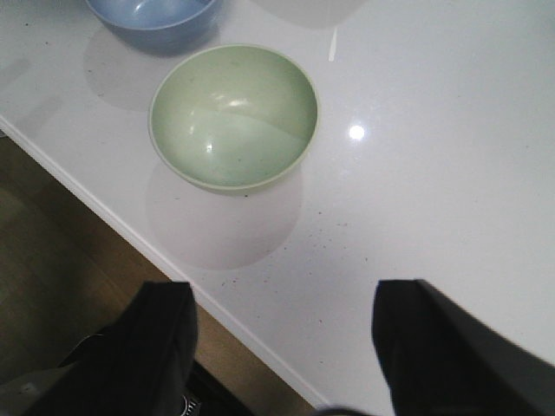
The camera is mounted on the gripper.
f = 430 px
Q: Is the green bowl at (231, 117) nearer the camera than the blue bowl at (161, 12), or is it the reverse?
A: green bowl
